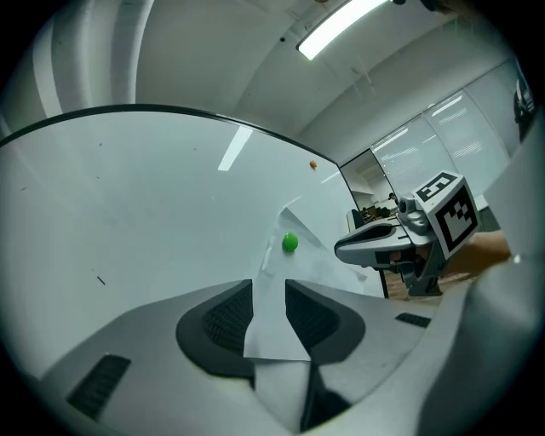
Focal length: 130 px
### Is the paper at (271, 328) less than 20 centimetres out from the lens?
Yes

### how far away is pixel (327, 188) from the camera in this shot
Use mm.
399 millimetres

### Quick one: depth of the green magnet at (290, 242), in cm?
20.0 centimetres

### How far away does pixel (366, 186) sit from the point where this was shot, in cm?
233.1 centimetres

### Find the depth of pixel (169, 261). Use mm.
106 millimetres

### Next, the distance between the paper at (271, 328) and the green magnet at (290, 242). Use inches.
5.0 inches

